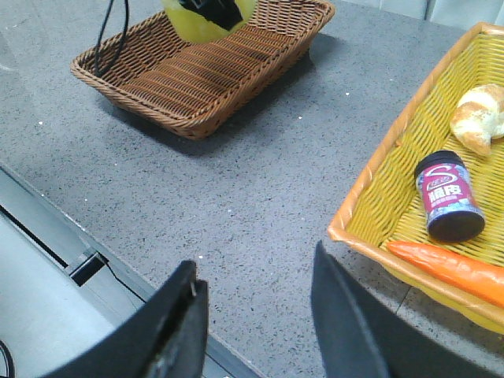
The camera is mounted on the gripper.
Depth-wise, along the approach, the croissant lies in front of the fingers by 32cm.
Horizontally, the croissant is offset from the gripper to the right.
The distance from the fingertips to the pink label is 30cm.
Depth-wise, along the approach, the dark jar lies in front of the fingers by 21cm.
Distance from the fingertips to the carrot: 27cm.
